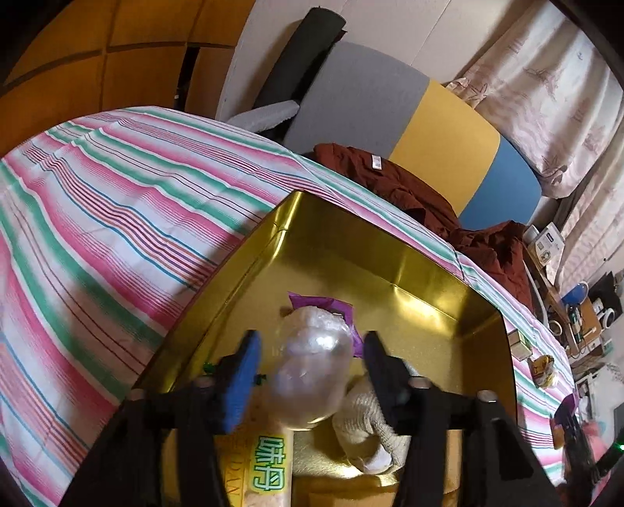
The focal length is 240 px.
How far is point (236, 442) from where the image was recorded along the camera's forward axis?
0.095 metres

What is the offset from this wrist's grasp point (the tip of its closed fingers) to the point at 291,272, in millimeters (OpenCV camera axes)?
(-16, -35, 81)

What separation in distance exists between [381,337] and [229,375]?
0.155m

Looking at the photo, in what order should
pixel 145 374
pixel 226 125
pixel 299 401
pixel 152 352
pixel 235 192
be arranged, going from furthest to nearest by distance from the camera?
pixel 226 125 > pixel 235 192 > pixel 152 352 > pixel 299 401 > pixel 145 374

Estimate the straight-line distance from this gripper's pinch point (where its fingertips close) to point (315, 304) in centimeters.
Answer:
3.8

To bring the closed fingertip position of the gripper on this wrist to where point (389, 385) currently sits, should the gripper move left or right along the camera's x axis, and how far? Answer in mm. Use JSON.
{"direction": "right", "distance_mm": 29}

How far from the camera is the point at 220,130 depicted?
1.122ft

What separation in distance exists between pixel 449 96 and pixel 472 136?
7.04 inches

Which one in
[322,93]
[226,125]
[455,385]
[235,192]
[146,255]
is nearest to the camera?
[146,255]

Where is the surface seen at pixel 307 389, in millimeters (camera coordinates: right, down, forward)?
(-1, 55, 103)

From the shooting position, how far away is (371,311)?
21.6 cm

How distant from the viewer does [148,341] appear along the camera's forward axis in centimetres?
13.0

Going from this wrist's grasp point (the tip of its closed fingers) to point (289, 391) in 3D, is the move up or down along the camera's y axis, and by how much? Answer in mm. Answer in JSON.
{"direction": "down", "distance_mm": 21}

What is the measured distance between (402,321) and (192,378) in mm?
193

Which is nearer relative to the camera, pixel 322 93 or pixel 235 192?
pixel 235 192

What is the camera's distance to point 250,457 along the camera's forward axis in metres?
0.091

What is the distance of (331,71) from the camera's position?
2.077 ft

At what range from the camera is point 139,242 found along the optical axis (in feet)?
0.548

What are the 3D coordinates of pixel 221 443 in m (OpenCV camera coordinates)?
(-0.044, 0.086, 0.092)

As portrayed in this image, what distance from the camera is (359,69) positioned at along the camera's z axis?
61.4 cm

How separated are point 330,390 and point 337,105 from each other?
887 mm

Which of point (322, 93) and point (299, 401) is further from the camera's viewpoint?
point (322, 93)

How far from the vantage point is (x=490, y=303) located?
216 millimetres

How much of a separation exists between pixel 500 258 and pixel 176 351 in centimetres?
99.9

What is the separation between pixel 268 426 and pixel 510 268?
3.103 ft

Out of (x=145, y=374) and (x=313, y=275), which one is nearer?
(x=145, y=374)

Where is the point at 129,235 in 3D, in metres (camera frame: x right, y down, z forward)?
(-0.159, -0.033, 0.165)
